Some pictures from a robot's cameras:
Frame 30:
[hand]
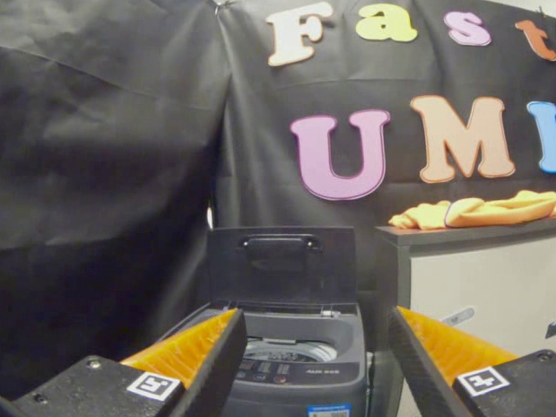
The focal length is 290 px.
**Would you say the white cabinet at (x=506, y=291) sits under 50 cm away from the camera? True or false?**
true

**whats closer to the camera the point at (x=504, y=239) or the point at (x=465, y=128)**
point at (x=504, y=239)

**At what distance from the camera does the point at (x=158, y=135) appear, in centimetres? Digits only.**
62.6

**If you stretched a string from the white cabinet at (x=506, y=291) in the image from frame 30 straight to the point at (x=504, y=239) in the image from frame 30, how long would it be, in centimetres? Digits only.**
8.2

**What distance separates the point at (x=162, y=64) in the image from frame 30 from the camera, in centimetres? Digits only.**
63.7

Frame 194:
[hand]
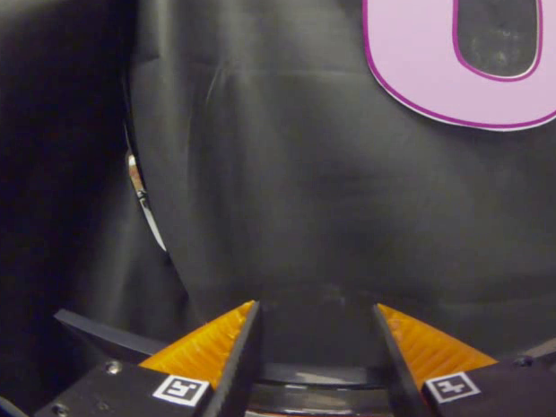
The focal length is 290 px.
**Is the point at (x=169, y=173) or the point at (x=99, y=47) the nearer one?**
point at (x=99, y=47)

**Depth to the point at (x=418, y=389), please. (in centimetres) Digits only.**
6.8

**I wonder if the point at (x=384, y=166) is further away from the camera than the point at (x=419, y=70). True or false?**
true

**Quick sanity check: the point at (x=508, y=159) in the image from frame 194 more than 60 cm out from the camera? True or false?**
false

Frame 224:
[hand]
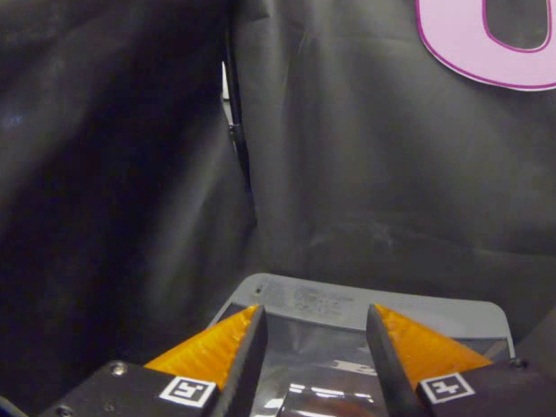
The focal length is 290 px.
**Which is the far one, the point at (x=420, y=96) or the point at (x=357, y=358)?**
point at (x=420, y=96)

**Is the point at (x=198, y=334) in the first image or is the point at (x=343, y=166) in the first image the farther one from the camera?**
point at (x=343, y=166) in the first image

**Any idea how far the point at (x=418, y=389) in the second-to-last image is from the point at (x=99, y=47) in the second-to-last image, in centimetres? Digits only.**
35.2

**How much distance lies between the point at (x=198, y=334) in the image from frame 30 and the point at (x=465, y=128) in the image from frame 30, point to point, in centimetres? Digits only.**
90.3

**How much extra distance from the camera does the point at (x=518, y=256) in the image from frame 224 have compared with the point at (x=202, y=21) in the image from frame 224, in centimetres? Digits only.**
9.8

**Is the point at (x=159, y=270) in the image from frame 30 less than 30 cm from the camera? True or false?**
false

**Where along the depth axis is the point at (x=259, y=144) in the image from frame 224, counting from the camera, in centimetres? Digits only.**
41.4

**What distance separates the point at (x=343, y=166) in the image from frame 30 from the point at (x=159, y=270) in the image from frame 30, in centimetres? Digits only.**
60.6

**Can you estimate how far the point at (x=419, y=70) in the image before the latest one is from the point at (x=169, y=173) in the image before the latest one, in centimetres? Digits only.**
30.7

